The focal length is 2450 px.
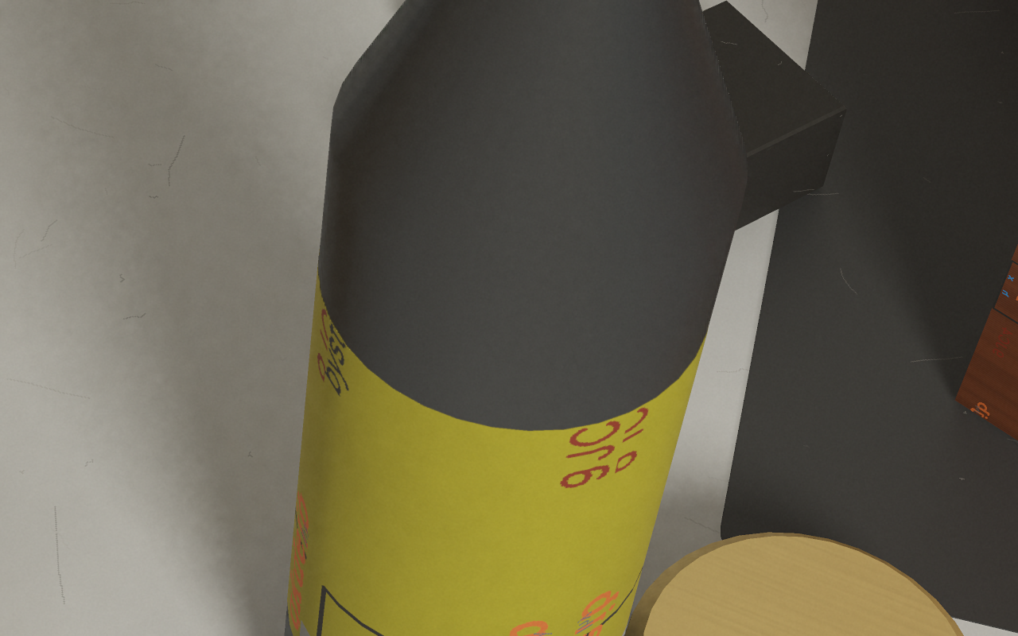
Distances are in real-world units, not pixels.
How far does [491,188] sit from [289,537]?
21.7cm

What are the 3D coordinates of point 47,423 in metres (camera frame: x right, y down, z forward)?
(-0.117, 0.027, 0.621)

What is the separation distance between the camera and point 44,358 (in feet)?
2.084

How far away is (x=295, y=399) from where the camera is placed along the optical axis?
636mm

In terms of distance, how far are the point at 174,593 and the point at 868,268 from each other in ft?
0.732

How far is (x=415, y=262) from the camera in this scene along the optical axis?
421 millimetres

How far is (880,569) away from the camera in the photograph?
1.896 feet

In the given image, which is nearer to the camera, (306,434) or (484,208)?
(484,208)

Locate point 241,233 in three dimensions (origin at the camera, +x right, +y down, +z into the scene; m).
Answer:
(-0.073, -0.023, 0.672)

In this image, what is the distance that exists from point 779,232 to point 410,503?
256 mm

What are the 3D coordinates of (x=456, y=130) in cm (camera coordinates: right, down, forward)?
(-0.9, -3.1, 40.9)

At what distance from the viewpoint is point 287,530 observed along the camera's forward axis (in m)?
0.608

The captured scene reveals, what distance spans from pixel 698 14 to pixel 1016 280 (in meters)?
0.232

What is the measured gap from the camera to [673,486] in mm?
632

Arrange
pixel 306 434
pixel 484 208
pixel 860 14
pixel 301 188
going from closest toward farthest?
pixel 484 208, pixel 306 434, pixel 301 188, pixel 860 14

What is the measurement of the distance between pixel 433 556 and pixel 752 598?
0.118 metres

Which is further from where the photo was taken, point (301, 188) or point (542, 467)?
point (301, 188)

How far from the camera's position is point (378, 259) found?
16.86 inches

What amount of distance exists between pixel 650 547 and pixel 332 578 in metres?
0.136

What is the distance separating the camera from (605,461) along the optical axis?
1.505ft

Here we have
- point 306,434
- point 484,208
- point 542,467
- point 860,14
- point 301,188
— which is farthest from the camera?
point 860,14

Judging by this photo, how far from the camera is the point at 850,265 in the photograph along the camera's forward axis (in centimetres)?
69.2
